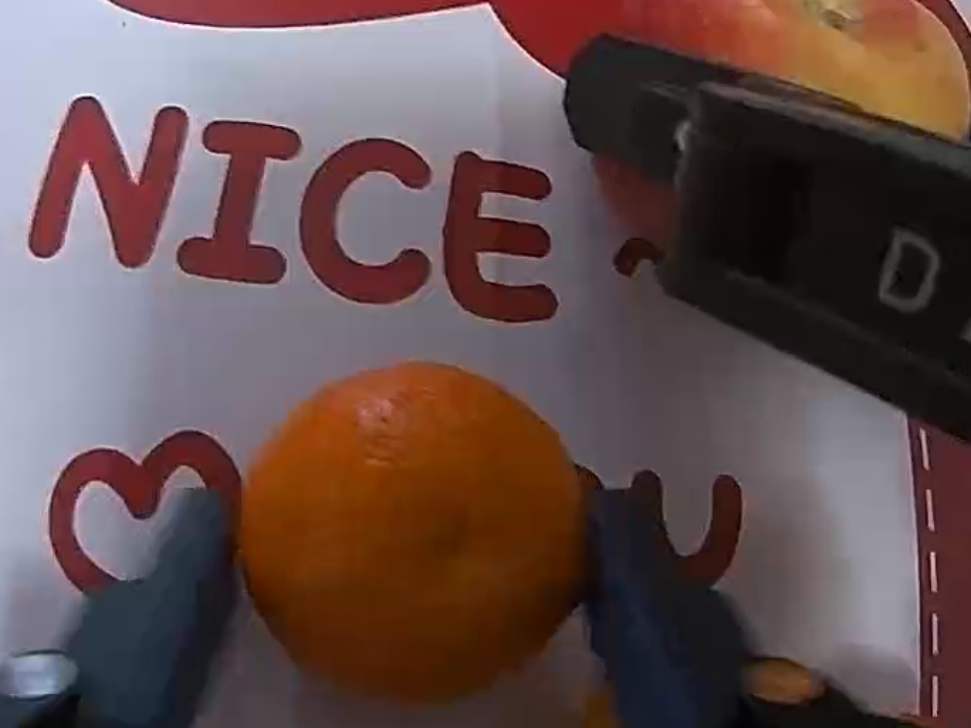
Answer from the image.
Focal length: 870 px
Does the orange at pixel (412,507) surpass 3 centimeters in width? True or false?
True
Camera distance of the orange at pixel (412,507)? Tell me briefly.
Somewhere near 10 centimeters.
